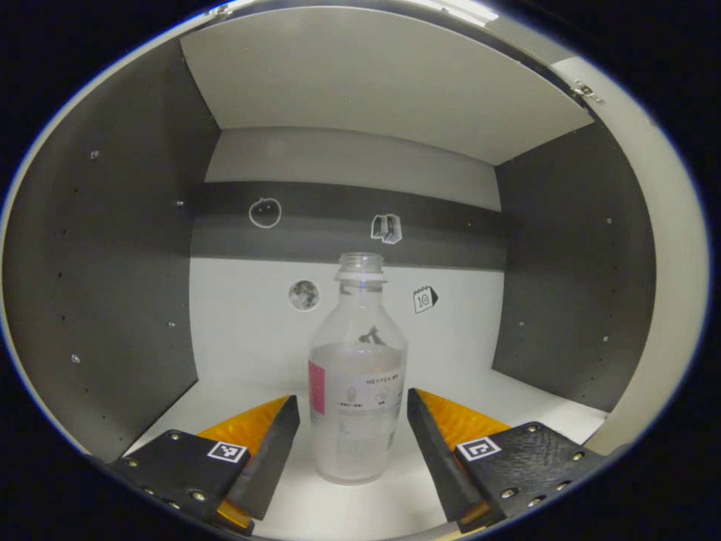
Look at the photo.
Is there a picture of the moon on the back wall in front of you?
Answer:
Yes, there is.
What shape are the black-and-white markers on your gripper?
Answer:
Square.
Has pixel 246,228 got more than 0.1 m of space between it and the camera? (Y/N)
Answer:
Y
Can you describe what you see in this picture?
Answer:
A clear, open-topped bottle with a label stands between two gripper fingers inside a cabinet-like enclosure with grey and white walls and a few small pictures on the back.
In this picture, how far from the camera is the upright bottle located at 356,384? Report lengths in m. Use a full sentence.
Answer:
Relative to the camera, the upright bottle located at 356,384 sits at a depth of 0.119 m.
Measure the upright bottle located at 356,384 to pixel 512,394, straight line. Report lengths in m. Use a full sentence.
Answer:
As the crow flies, the upright bottle located at 356,384 to pixel 512,394 is 0.317 m.
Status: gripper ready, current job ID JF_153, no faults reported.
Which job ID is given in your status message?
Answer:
JF_153
